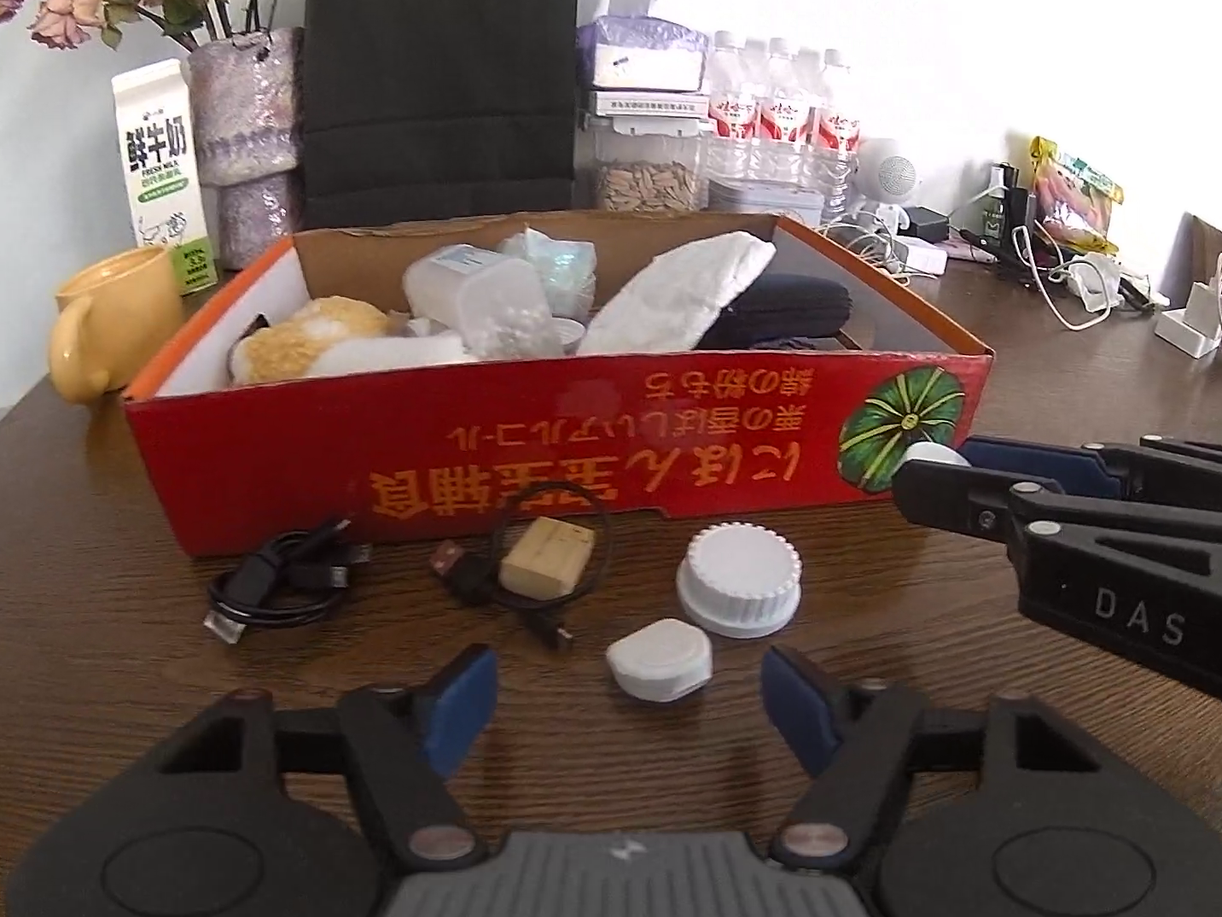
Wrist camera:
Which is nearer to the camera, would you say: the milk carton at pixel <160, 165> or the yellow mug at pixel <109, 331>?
The yellow mug is in front.
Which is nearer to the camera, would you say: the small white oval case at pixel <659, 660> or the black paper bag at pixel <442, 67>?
The small white oval case is in front.
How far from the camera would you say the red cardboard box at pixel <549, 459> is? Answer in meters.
Around 0.211 meters.
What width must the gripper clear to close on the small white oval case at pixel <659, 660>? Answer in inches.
I'd put it at 1.1 inches.
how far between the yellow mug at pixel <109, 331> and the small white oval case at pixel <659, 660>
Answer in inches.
About 15.5 inches, straight-line.
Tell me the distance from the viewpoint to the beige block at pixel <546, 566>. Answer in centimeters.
Depth: 19.8 centimeters.
